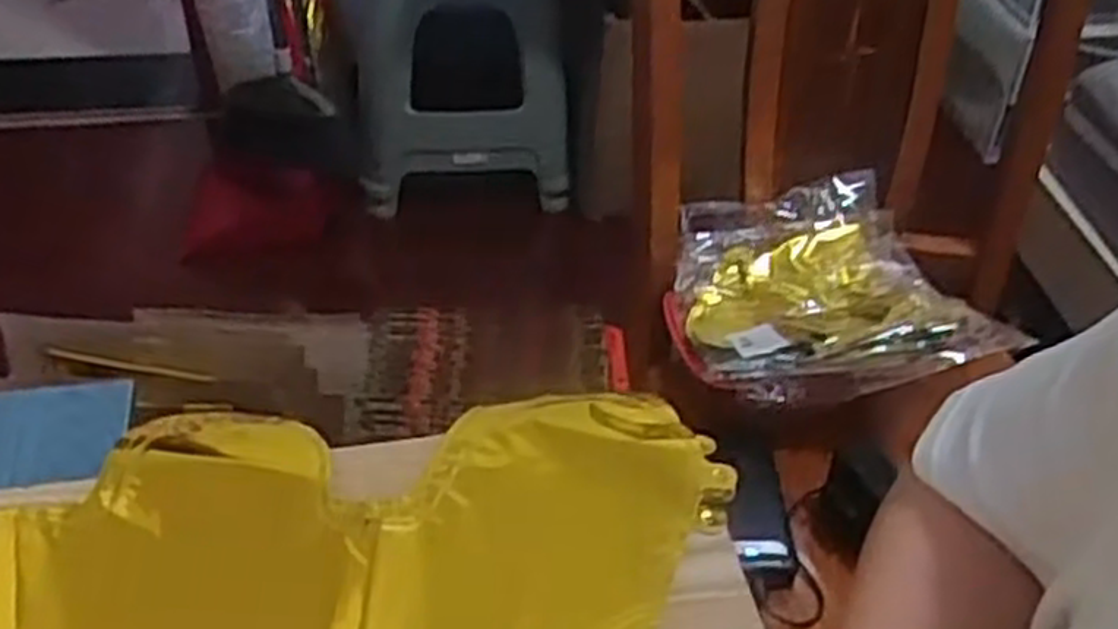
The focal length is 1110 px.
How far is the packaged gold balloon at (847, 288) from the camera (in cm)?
101.1
